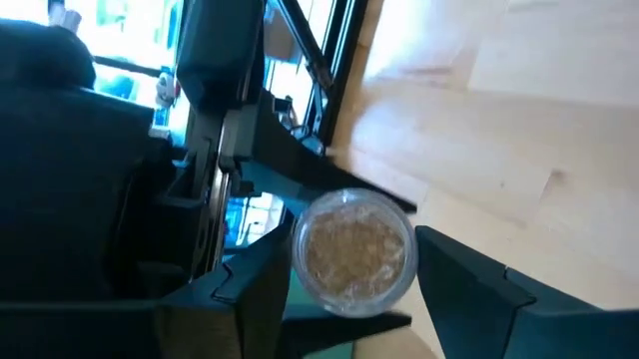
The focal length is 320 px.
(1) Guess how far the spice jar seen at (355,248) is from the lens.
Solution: 10.1 centimeters.
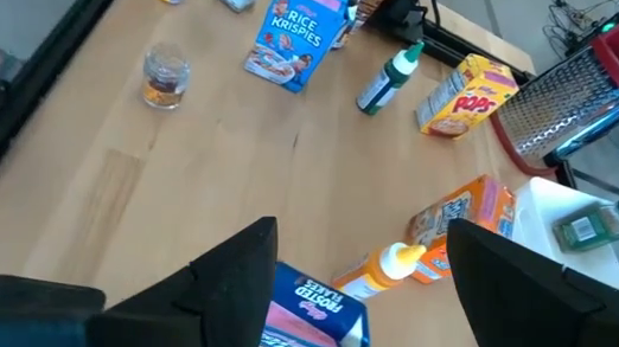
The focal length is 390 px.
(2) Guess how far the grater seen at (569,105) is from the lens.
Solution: 54.9 centimeters.
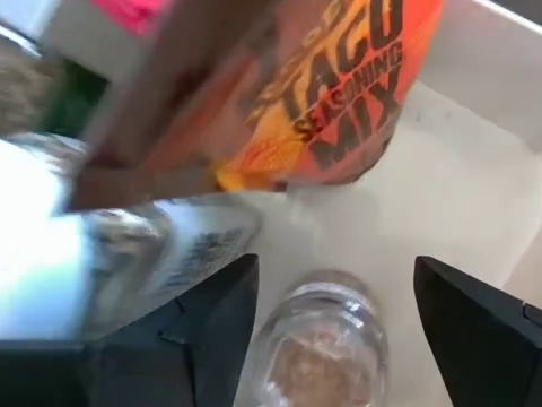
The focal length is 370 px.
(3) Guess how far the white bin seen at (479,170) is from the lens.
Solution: 14.2 centimeters.
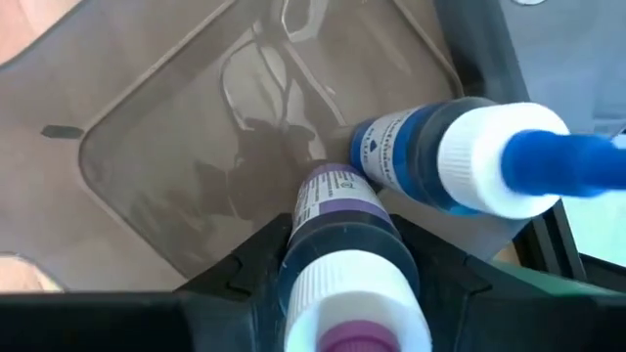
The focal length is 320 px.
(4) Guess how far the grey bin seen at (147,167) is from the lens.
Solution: 15.8 centimeters.
